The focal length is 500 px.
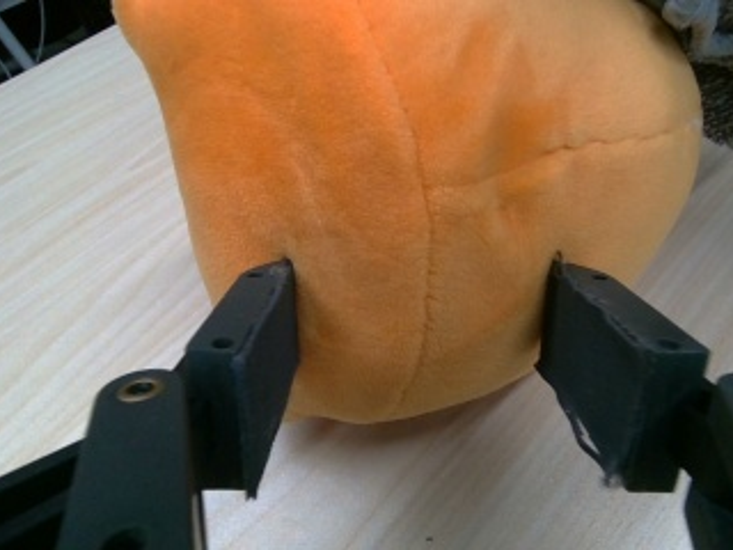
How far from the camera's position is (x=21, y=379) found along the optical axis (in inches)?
7.29

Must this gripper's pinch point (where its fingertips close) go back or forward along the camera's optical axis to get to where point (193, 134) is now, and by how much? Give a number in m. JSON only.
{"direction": "back", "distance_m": 0.018}

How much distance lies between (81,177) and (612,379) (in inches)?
10.48

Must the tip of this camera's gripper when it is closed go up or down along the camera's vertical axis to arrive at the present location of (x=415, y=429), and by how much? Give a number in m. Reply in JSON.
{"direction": "down", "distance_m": 0.039}

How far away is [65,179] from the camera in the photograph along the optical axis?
0.849ft

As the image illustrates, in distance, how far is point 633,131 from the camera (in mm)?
109

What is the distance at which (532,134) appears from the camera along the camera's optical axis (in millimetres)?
102

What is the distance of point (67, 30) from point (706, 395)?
2311mm

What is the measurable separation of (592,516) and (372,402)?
0.070 metres

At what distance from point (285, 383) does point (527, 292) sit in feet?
0.164

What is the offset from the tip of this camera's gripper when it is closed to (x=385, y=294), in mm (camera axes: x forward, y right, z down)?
(-5, -9, -3)

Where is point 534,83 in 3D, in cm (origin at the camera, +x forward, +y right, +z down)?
(10.0, 3.4, -3.9)

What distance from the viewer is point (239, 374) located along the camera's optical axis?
0.222 feet

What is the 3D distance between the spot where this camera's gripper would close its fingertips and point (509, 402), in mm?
55

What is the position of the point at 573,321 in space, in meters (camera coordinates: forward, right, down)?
(0.089, 0.037, 0.008)

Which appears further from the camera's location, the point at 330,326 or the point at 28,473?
the point at 330,326

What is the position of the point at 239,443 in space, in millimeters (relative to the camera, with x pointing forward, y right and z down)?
(71, -18, 24)

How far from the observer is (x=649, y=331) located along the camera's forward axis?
0.073m

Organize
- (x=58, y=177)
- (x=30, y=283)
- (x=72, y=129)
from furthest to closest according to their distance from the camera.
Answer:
(x=72, y=129) > (x=58, y=177) > (x=30, y=283)

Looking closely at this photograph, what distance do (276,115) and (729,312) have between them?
0.148m

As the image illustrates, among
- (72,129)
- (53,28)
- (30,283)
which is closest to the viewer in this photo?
(30,283)

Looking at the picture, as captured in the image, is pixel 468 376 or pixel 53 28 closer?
pixel 468 376

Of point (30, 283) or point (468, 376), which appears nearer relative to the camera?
point (468, 376)

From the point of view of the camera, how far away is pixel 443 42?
0.096 metres

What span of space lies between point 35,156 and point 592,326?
0.993 ft

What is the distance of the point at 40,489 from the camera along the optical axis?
0.061 m

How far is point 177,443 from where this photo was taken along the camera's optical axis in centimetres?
5.5
